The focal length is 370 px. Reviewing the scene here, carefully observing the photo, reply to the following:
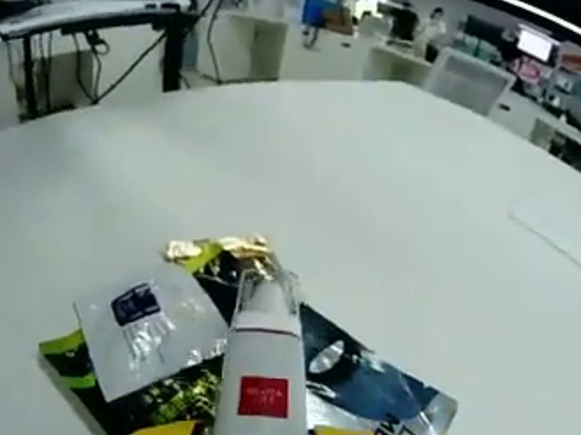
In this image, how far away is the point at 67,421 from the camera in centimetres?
11.2

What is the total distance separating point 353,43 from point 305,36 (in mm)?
429

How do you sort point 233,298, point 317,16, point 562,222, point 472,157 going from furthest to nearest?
point 317,16
point 472,157
point 562,222
point 233,298

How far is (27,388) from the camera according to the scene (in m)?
0.118

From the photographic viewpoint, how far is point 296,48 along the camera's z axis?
8.794 ft

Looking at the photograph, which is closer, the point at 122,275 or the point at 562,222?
the point at 122,275

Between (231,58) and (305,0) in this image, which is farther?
(231,58)

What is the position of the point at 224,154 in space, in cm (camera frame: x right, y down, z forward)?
(-6.0, -6.0, 34.0)

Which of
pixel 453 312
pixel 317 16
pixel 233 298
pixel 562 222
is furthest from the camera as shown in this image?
pixel 317 16

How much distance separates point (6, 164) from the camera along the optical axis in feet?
0.881

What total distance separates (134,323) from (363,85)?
745 millimetres

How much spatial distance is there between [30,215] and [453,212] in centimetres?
35.6

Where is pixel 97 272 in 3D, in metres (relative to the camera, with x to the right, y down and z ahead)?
(-0.107, 0.029, 0.186)

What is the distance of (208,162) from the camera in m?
0.319

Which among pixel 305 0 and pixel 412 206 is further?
pixel 305 0

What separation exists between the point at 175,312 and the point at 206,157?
0.634ft

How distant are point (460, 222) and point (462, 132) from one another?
38.3 centimetres

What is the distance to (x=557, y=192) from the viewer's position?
500 mm

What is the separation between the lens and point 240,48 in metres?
3.318

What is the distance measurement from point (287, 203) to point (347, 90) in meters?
0.484

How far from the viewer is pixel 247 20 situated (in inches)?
124.66

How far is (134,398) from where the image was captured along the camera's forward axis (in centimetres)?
12.6

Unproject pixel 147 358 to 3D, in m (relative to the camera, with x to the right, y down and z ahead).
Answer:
(-0.061, 0.059, 0.141)
